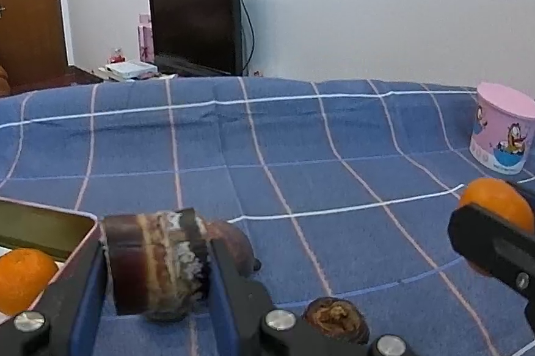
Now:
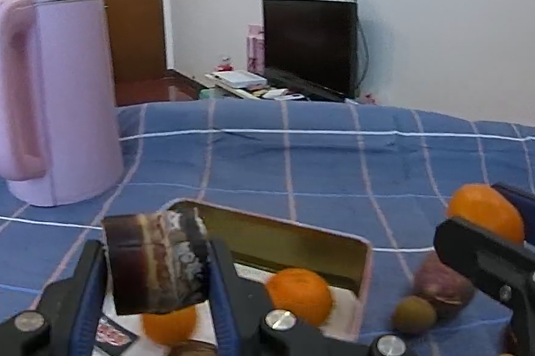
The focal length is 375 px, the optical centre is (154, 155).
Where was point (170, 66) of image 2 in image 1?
[71, 62]
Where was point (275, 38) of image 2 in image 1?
[163, 25]
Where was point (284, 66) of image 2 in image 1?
[173, 52]
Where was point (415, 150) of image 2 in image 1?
[237, 119]
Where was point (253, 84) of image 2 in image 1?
[144, 72]
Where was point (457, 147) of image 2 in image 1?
[292, 111]
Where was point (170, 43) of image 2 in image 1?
[69, 40]
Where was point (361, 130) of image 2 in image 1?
[174, 104]
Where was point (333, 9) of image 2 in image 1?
out of view
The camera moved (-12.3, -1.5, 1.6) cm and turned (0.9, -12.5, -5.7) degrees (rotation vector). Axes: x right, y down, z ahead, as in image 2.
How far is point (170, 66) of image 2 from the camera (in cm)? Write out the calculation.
Same point in image 1: (71, 62)
Lens distortion: small
Corrected for the turn = (71, 62) rotated by (-0.9, 12.5, 5.7) degrees = (163, 67)
Shift in x = 163 - 170 = -7 px, too small to triangulate
Estimated depth ≈ 443.9 cm
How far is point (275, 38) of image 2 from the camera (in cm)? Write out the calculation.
Same point in image 1: (163, 25)
Lens distortion: too large to triangulate
Estimated depth ≈ 197.2 cm
